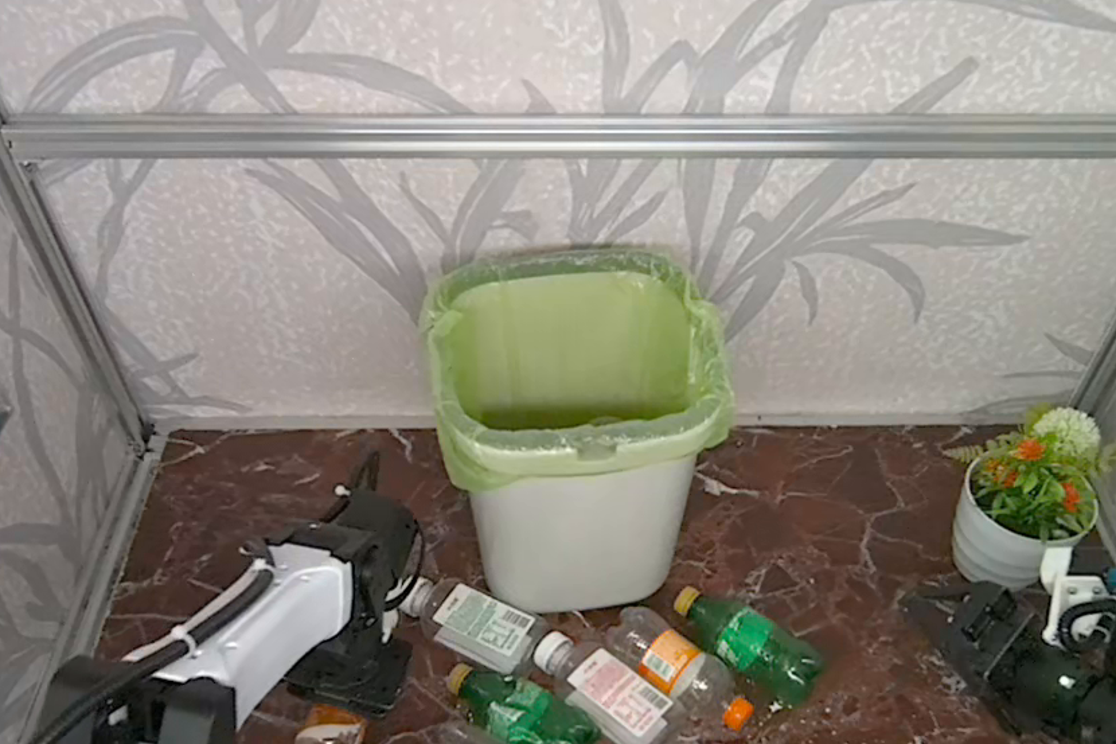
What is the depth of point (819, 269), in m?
1.126
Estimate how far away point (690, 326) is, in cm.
90.1
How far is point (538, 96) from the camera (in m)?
0.964
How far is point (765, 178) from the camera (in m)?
1.036
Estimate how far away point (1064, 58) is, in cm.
94.2
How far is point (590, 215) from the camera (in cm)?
106.8
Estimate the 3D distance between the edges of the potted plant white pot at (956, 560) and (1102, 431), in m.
0.194
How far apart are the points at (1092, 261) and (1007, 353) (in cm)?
14.3
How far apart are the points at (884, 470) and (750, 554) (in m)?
0.222
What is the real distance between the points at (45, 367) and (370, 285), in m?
0.368
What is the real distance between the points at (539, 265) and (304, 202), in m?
0.276
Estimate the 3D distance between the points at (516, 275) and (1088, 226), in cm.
63.5
